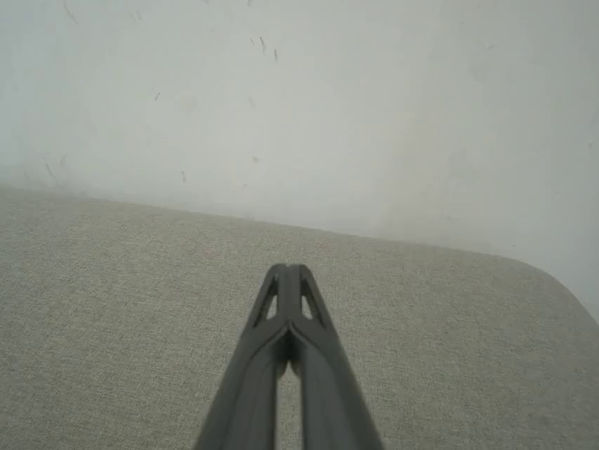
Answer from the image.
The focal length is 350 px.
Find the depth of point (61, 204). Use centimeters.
Maybe 44.6 centimeters.
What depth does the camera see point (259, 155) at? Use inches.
21.1 inches or so.
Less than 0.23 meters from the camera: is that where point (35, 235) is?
Nope
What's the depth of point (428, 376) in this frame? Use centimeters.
27.9 centimeters from the camera.
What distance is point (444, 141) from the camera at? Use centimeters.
Its depth is about 49.1 centimeters.
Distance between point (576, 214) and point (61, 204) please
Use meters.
It comes to 0.737 meters.
